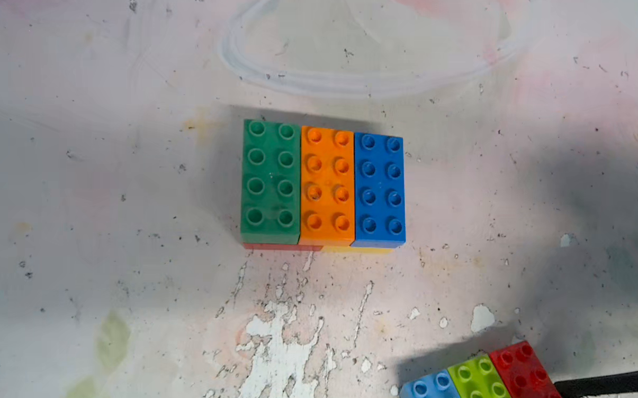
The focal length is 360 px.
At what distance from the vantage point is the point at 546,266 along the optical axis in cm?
25.9

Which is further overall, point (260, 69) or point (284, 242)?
point (260, 69)

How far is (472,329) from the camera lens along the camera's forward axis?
23.9 cm

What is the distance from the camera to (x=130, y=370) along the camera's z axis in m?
0.211

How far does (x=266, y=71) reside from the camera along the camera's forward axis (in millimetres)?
275

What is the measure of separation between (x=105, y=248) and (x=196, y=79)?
11.7 centimetres

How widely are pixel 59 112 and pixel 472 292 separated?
29.1 cm

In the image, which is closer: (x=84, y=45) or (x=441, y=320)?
(x=441, y=320)

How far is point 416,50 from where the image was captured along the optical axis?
296 mm

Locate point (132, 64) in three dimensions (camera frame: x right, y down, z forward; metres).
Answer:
(-0.117, -0.078, 0.265)

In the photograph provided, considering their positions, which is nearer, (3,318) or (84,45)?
(3,318)

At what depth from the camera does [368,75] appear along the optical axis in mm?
284

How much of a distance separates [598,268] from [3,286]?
410mm

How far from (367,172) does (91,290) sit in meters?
0.173

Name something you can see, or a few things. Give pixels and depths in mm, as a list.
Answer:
- dark blue brick (380, 188): 219 mm
- orange brick (326, 186): 216 mm
- dark green brick (270, 181): 213 mm

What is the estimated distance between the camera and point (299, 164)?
219 mm

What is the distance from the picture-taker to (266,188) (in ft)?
0.691

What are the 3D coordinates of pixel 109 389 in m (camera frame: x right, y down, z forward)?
(-0.116, 0.101, 0.206)
